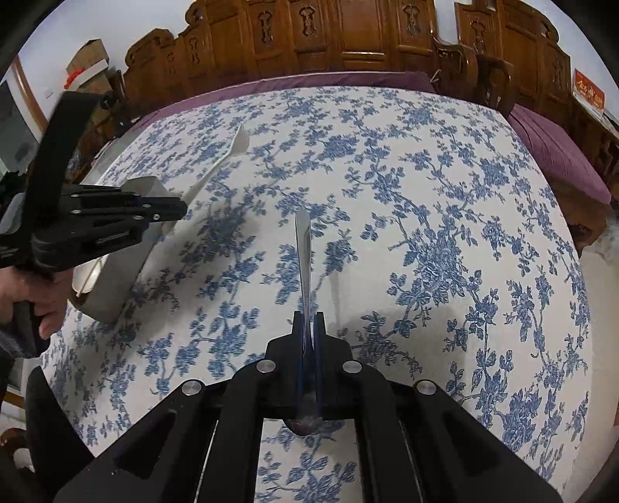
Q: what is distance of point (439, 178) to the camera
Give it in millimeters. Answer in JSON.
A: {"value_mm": 249}
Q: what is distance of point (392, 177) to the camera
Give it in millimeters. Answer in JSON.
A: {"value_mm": 260}
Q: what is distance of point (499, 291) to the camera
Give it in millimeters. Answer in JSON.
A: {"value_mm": 169}
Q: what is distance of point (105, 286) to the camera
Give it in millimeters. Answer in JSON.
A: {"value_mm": 202}
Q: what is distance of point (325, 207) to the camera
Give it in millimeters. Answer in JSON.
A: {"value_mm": 250}
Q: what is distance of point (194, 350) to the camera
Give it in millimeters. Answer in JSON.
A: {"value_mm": 191}
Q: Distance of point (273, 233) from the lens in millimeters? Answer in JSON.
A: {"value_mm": 243}
